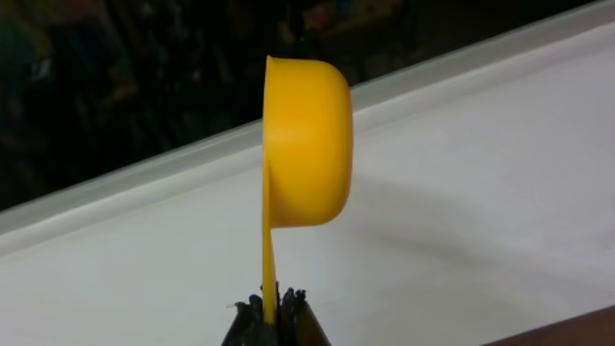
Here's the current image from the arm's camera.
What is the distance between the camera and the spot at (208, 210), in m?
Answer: roughly 0.419 metres
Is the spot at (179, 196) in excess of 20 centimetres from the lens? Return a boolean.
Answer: true
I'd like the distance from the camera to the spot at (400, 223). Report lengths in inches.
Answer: roughly 18.4 inches
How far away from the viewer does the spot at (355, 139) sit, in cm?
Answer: roughly 41.8 centimetres
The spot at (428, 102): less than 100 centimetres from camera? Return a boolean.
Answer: true
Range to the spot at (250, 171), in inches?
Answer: roughly 16.3 inches
